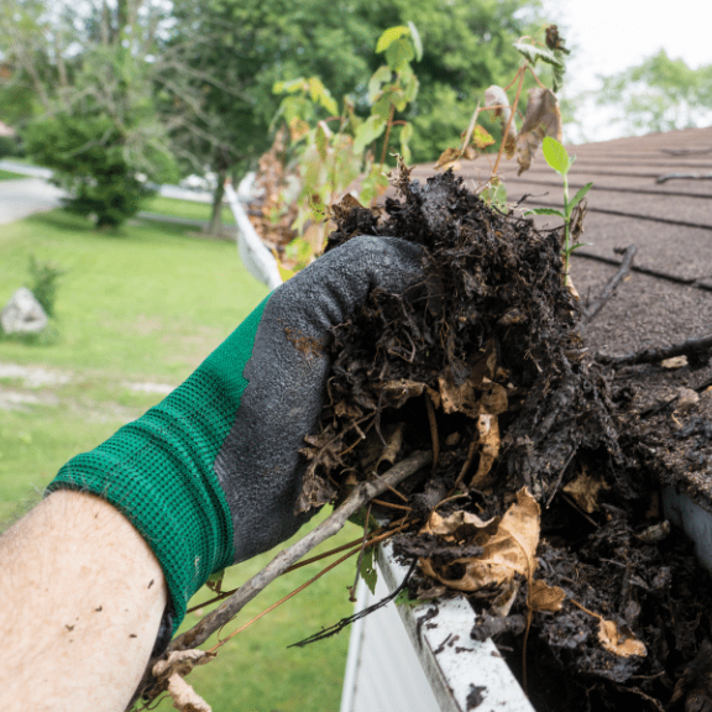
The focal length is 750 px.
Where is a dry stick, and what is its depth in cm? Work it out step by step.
Location: (299, 550)
Edges: (171, 652), (430, 454)
Size in pixels = sqrt((430 - 171)**2 + (652 - 454)**2) = 326 px
True size ~ 13.1 cm
Depth = focal length * true size / size in pixels = 750 * 13.1 / 326 = 30.1 cm
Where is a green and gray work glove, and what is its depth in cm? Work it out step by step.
Location: (237, 425)
Edges: (160, 637), (382, 240)
Size in pixels = sqrt((382 - 160)**2 + (637 - 240)**2) = 455 px
True size ~ 19.6 cm
Depth = focal length * true size / size in pixels = 750 * 19.6 / 455 = 32.3 cm
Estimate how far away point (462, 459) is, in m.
0.326
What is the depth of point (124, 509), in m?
0.294
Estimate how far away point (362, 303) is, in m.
0.332
